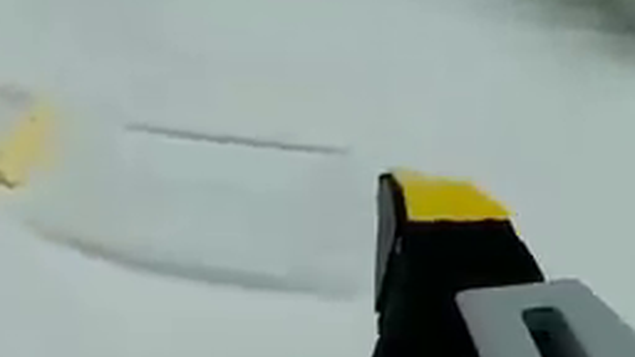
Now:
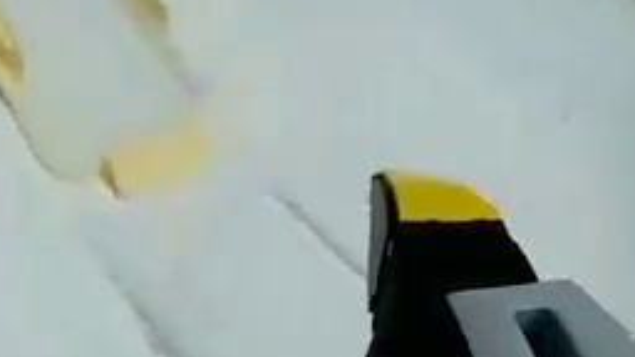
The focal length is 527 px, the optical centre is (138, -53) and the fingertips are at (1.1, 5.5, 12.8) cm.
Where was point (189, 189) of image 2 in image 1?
[60, 156]
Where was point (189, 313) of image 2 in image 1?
[111, 227]
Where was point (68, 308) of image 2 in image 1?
[21, 270]
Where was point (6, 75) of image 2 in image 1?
out of view
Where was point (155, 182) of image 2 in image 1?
[32, 162]
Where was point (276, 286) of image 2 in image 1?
[166, 180]
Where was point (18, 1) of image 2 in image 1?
out of view
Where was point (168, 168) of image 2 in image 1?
[36, 147]
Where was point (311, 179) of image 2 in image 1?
[150, 108]
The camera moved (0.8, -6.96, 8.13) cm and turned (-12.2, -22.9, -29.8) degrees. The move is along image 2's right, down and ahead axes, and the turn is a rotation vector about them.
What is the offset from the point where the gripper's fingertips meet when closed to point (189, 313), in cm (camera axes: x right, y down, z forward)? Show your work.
In image 1: (111, 227)
Lens distortion: too large to triangulate
Depth by eye ≈ 19.6 cm
Right of the camera ≈ 2.3 cm
Down from the camera ≈ 16.7 cm
Offset = (right, down, depth) − fingertips = (2.3, 16.7, 19.6) − (1.1, 5.5, 12.8) = (1.2, 11.2, 6.8) cm
Between the fingers? no
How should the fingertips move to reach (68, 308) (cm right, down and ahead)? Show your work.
In image 1: (21, 270)
Lens distortion: too large to triangulate
Depth by eye ≈ 18.7 cm
Right of the camera ≈ -3.1 cm
Down from the camera ≈ 15.7 cm
Offset = (right, down, depth) − fingertips = (-3.1, 15.7, 18.7) − (1.1, 5.5, 12.8) = (-4.2, 10.2, 5.9) cm
Between the fingers? no
